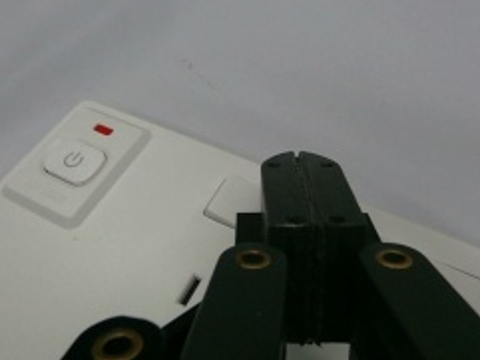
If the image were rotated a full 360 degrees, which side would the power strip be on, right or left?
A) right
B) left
B)
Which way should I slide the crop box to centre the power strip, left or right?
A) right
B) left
B)
